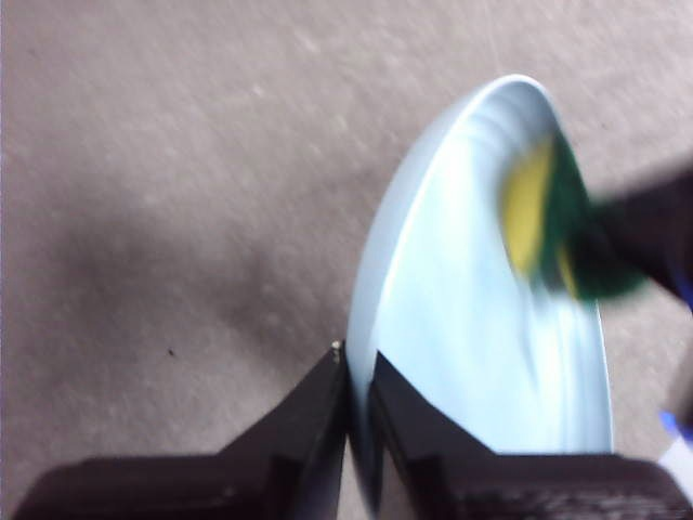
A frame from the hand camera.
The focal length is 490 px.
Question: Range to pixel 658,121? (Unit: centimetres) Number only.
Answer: 55.2

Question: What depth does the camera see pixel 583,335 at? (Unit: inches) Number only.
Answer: 9.0

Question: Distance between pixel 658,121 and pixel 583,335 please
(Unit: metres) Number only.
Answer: 0.442

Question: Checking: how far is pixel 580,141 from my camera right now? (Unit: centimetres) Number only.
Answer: 49.7

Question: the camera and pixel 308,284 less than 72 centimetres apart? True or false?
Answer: true

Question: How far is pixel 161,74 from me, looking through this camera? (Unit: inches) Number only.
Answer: 14.7

